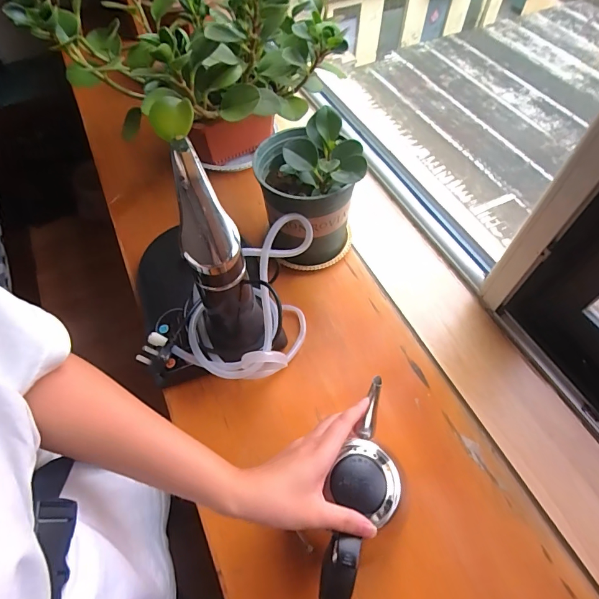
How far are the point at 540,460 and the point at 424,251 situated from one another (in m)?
0.355

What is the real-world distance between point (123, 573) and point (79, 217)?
172.0 centimetres

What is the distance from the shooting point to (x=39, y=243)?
177.8 cm

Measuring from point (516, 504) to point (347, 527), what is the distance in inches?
10.64

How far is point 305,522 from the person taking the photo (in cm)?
32.6

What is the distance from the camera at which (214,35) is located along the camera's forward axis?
50.0 cm

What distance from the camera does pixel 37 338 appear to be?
298 millimetres

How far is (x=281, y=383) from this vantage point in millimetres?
567

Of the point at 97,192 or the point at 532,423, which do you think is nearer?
the point at 532,423

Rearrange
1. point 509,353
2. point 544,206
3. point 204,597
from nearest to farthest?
point 544,206 → point 509,353 → point 204,597

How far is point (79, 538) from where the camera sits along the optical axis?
0.321 m

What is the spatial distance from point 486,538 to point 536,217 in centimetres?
38.7

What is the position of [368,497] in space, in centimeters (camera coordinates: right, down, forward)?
(6.5, 18.5, 36.6)

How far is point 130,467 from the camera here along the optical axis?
0.341 meters

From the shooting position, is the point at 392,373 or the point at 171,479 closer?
the point at 171,479

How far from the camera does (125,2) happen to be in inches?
28.86

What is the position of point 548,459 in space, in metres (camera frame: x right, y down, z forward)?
(0.314, 0.202, 0.494)

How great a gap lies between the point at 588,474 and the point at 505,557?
0.479 feet

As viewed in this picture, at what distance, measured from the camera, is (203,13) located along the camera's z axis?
732 mm

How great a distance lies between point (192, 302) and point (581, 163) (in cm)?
49.2

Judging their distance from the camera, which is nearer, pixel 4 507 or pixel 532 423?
pixel 4 507

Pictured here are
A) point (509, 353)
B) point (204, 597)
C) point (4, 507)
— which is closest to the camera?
point (4, 507)

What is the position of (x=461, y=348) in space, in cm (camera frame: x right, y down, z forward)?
(24.3, 7.4, 58.6)
